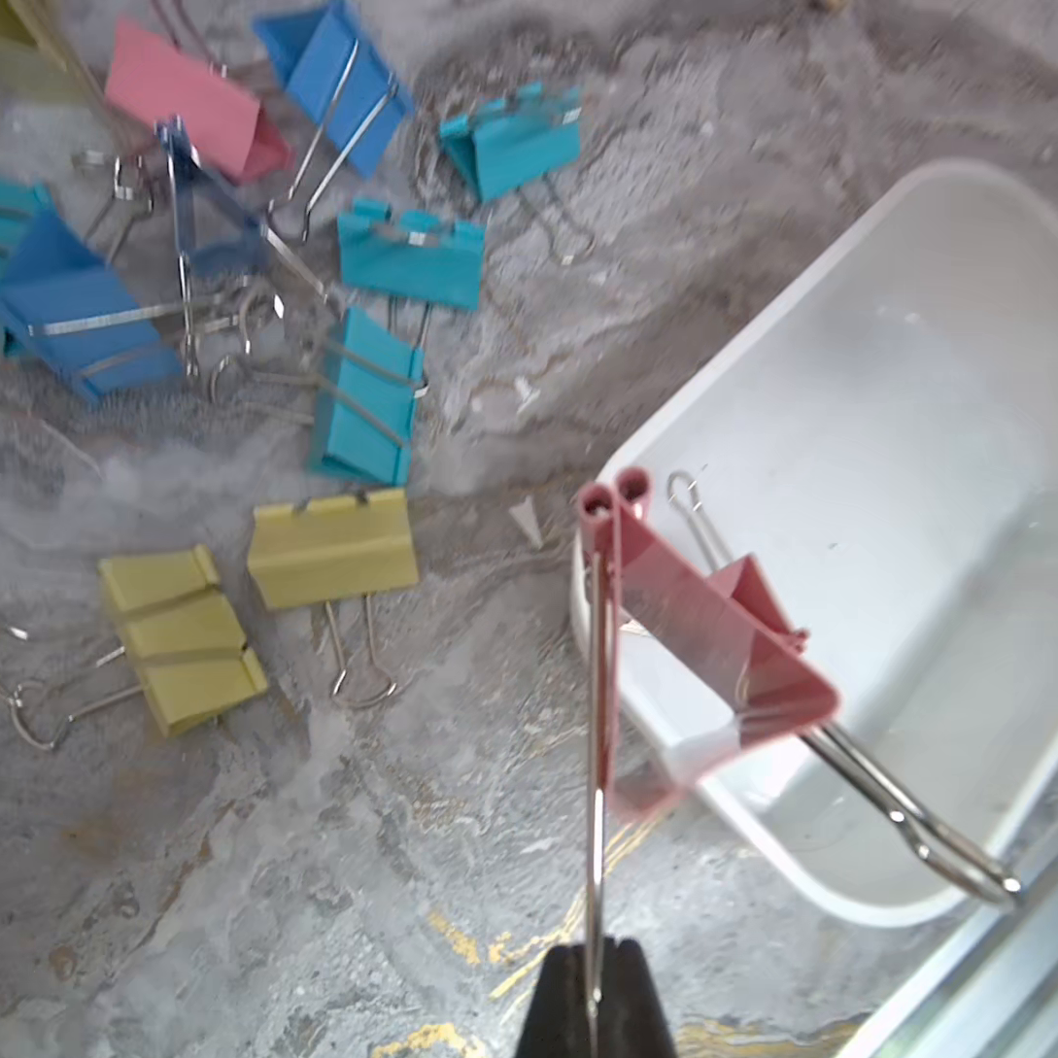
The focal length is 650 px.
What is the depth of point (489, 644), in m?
0.237
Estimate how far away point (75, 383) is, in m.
0.208
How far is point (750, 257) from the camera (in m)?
0.290
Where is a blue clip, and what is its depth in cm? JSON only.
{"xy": [411, 255], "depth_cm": 23.6}
